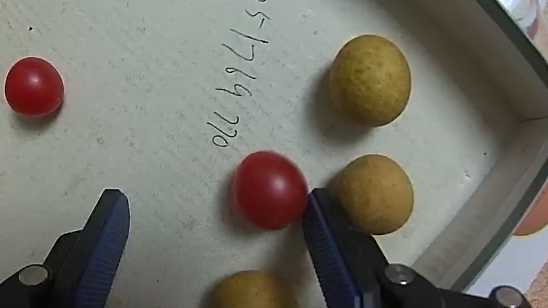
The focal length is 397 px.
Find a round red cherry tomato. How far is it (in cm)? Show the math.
Location: (268, 189)
Edges: (256, 227), (281, 154)
Span in pixels = sqrt((281 - 256)^2 + (227 - 154)^2) = 77 px
Physical span ≈ 2.3 cm
Distance from the camera = focal length * physical span / span in pixels = 397 * 2.3 / 77 = 11.9 cm
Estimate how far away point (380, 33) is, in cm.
12.4
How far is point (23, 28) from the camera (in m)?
0.144
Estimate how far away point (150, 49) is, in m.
0.135
